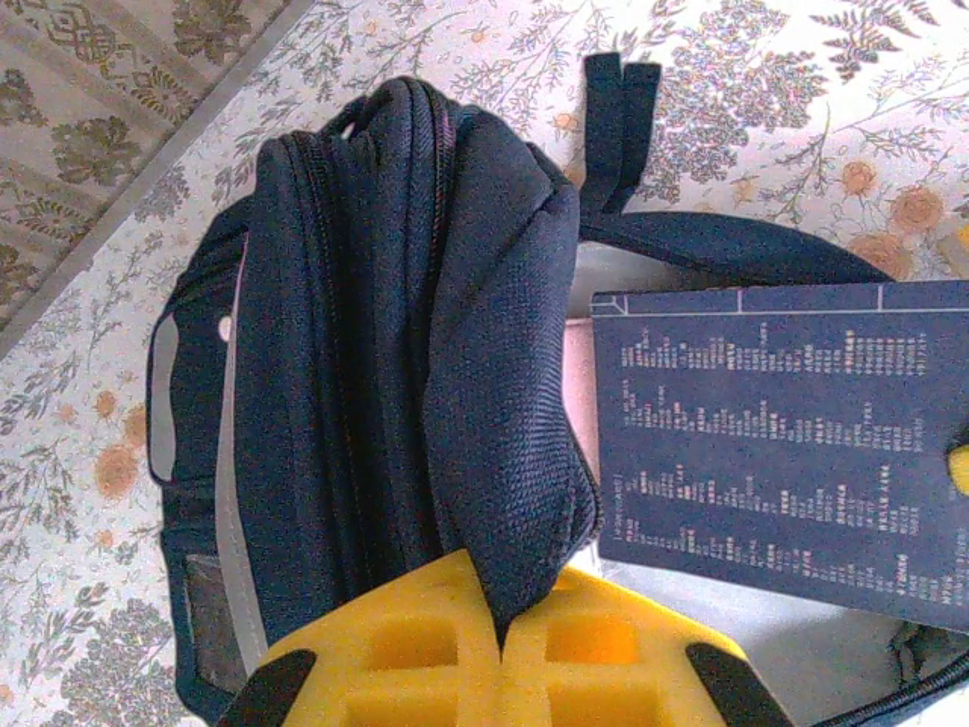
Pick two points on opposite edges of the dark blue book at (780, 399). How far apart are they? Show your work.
Physical size ~ 12.8 cm
Edge pixels: (780, 288), (780, 591)
Size in the image = 591 - 288 = 303 px
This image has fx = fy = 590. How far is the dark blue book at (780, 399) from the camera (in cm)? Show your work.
Distance = focal length * physical size / size in the image = 590 * 12.8 / 303 = 24.9 cm
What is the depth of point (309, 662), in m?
0.06
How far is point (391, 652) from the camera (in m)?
0.07
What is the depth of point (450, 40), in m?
0.45
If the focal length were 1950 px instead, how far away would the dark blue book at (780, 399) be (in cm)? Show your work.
Distance = focal length * physical size / size in the image = 1950 * 12.8 / 303 = 82.4 cm
